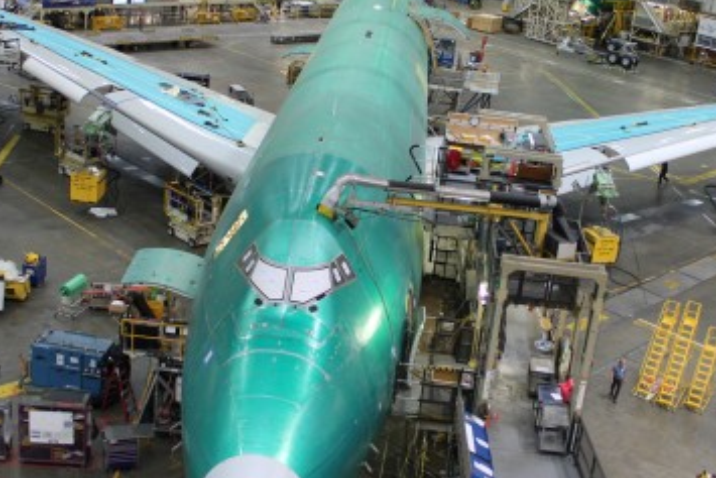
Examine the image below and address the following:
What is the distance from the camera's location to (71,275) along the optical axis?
99.1 feet

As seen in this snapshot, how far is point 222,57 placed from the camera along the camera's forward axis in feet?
190

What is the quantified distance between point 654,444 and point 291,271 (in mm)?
12134

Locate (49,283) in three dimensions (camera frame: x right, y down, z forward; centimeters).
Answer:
(-874, 124, 2966)

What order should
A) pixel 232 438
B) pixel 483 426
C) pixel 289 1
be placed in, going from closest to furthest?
1. pixel 232 438
2. pixel 483 426
3. pixel 289 1

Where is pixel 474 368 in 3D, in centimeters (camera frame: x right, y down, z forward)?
(227, 249, 1958)

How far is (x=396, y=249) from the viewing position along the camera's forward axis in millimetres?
20306

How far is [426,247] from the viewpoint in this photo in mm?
26124

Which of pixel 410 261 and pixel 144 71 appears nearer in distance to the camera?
pixel 410 261

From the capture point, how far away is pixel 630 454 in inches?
954

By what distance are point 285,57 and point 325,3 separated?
64.7 ft

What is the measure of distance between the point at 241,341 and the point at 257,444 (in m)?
2.05

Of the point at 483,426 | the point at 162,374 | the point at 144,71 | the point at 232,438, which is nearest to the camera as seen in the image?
the point at 232,438

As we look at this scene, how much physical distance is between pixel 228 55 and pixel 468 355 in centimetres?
3961

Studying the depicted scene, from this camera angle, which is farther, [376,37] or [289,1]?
[289,1]

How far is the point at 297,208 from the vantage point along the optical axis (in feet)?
61.0

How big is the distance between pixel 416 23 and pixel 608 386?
1627cm

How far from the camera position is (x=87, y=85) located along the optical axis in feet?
118

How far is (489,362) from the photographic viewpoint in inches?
736

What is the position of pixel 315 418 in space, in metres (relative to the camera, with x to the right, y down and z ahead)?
(-0.63, 2.74, 15.68)

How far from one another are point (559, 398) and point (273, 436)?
606 cm

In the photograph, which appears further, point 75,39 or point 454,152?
point 75,39

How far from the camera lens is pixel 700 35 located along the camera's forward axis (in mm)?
69985
